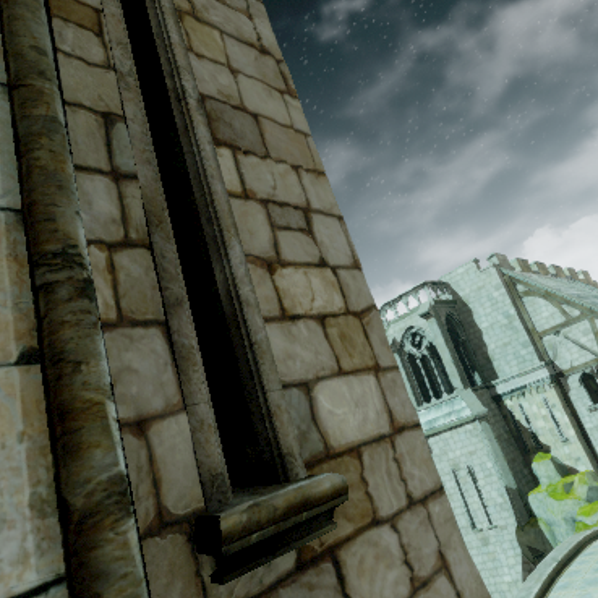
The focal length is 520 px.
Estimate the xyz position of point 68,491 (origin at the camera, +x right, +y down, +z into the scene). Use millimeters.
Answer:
(-340, 282, 844)

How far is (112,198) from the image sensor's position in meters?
1.72

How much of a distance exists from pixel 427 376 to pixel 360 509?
32.7 meters

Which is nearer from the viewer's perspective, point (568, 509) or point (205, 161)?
point (205, 161)

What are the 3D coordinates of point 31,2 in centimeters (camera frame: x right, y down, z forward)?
(-61, -68, 117)

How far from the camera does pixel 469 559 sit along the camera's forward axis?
215cm

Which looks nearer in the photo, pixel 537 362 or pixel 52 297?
pixel 52 297

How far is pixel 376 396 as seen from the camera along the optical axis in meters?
2.20

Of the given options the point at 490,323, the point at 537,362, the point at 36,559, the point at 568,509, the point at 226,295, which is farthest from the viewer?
the point at 490,323

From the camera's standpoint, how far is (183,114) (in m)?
2.16

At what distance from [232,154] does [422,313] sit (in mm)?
28534

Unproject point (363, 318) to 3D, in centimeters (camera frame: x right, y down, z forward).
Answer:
(31, 8, 240)

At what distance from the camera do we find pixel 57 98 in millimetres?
1123

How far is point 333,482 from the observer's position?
5.53 feet

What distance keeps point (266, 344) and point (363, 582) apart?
32.3 inches

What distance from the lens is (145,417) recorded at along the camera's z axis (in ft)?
4.93

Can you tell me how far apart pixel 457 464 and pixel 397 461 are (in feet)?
93.0

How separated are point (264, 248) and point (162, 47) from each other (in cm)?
105

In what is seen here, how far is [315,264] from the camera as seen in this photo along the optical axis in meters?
2.30

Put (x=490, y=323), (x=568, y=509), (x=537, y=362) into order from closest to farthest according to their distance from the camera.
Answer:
(x=568, y=509), (x=537, y=362), (x=490, y=323)

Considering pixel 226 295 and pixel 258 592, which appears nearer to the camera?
pixel 258 592

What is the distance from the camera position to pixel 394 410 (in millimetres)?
2230

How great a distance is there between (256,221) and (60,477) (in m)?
1.45
